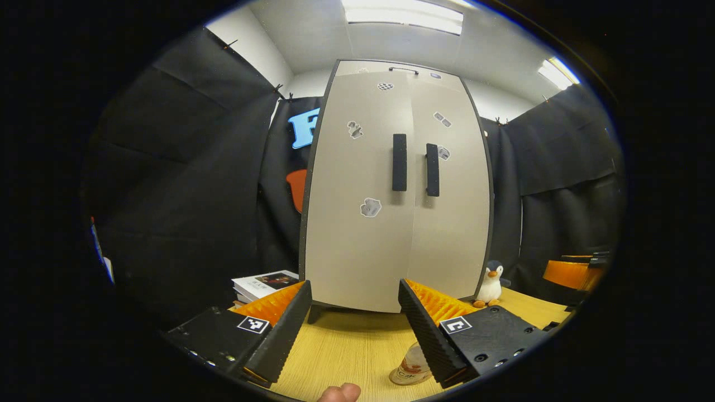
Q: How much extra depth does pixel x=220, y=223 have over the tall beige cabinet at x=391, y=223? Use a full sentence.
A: Subtracting the depth of the tall beige cabinet at x=391, y=223 from that of pixel x=220, y=223 gives 26.9 cm.
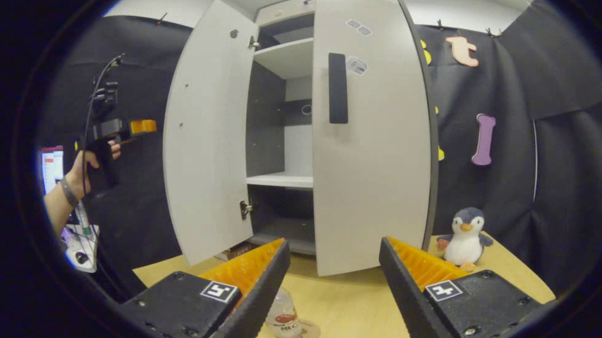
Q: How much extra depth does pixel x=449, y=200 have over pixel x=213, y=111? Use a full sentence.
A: Subtracting the depth of pixel x=213, y=111 from that of pixel x=449, y=200 gives 28.5 cm.
